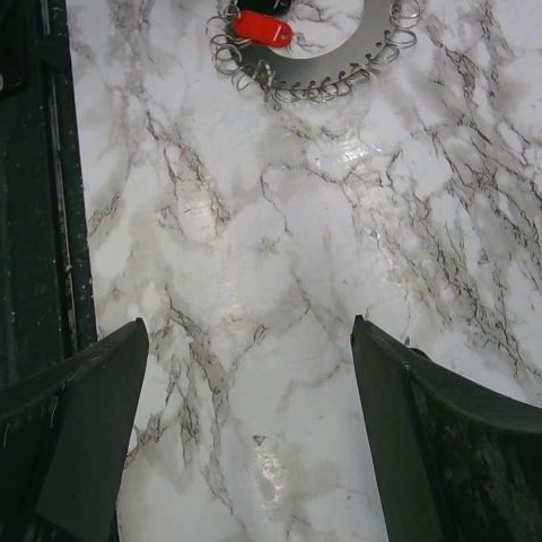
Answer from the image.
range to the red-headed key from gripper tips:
293 mm
